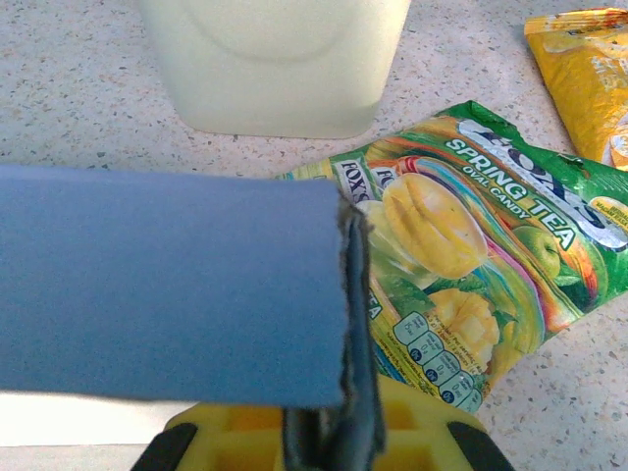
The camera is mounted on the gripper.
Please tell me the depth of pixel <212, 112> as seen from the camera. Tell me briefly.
Pixel <212, 112> sits about 202 mm away.

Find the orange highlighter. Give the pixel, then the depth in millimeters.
I can't see the orange highlighter here.

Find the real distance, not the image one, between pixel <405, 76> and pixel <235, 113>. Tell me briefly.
It comes to 120 mm.

